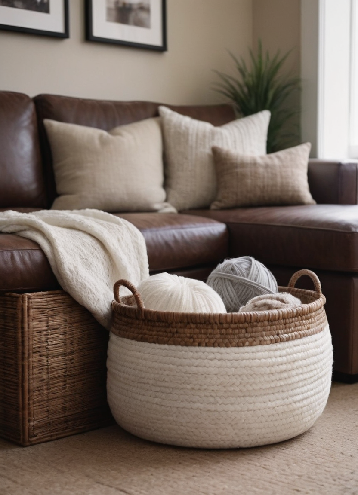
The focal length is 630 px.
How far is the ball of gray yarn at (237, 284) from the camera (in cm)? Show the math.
Endpoints: (216, 292), (267, 268)
Real span ≈ 16.0 cm
Span in pixels = √((267 - 216)² + (292 - 268)²) = 56 px
Distance from the camera = focal length · real span / span in pixels = 630 · 16.0 / 56 = 180.0 cm
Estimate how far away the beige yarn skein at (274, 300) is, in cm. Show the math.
Endpoints: (239, 308), (301, 302)
Real span ≈ 15.7 cm
Span in pixels = √((301 - 239)² + (308 - 302)²) = 62 px
Distance from the camera = focal length · real span / span in pixels = 630 · 15.7 / 62 = 159.5 cm
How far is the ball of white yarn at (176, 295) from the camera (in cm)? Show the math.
Endpoints: (138, 291), (219, 296)
Real span ≈ 20.1 cm
Span in pixels = √((219 - 138)² + (296 - 291)²) = 81 px
Distance from the camera = focal length · real span / span in pixels = 630 · 20.1 / 81 = 156.3 cm
